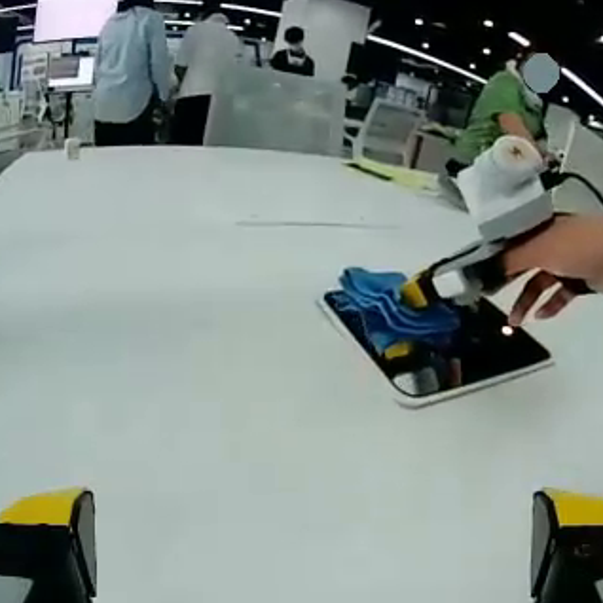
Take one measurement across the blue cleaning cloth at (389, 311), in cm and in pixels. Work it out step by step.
Real span ≈ 12.4 cm
Edges: (341, 277), (437, 346)
Span in pixels = √((437 − 341)² + (346 − 277)²) = 118 px
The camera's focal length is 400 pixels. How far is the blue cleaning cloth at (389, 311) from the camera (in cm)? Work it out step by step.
Depth = focal length × real span ÷ span in pixels = 400 × 12.4 ÷ 118 = 42.0 cm
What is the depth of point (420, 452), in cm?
26.7
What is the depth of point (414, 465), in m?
0.256
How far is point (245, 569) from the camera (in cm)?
17.8
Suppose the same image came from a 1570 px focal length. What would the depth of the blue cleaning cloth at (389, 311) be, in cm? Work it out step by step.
Depth = focal length × real span ÷ span in pixels = 1570 × 12.4 ÷ 118 = 165.0 cm
